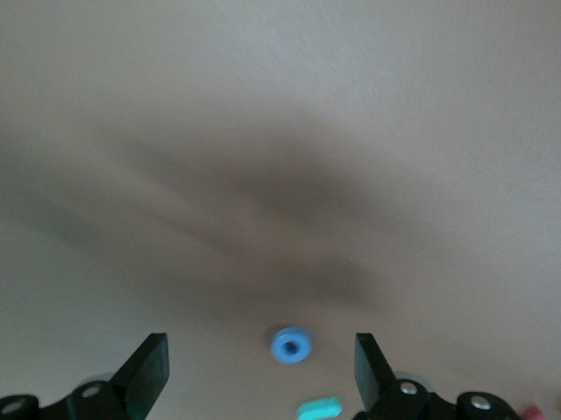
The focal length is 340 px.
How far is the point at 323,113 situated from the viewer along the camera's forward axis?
18.5 cm

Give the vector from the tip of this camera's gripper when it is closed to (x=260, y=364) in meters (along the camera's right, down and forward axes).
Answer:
(-0.006, 0.045, 0.076)

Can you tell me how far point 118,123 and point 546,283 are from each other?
0.277 metres

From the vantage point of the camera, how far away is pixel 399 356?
23.5cm

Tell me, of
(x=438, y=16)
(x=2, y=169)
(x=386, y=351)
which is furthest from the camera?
(x=386, y=351)

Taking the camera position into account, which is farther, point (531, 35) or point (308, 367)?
point (308, 367)

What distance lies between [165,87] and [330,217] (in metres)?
0.118

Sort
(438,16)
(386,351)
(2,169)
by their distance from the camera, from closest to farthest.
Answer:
1. (438,16)
2. (2,169)
3. (386,351)

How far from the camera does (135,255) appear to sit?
0.215m

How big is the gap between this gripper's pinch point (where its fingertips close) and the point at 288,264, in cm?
6.0

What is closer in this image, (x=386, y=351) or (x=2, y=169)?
(x=2, y=169)

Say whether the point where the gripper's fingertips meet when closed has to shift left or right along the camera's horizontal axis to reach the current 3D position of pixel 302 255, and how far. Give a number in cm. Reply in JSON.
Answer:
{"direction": "right", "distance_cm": 2.3}

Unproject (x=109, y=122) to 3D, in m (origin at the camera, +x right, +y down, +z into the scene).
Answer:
(-0.098, -0.052, 0.189)

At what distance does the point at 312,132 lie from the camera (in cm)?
18.9

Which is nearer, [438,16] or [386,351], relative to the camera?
[438,16]

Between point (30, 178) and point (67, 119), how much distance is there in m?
0.044

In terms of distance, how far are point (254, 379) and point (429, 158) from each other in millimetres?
191

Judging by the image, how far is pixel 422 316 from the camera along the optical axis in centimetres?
22.4

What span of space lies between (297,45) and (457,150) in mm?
105

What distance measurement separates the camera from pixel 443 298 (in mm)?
219

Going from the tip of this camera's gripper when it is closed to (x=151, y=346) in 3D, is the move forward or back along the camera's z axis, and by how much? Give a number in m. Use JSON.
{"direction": "back", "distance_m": 0.028}

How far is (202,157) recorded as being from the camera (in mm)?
194

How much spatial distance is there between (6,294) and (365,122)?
0.840 feet

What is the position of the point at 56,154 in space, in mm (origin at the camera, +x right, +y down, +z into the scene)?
(-132, -35, 195)

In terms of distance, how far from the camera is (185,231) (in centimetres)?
20.9

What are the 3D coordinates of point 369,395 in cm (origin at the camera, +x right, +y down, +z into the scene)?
(3.1, 6.6, 12.3)

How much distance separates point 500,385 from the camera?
0.241 meters
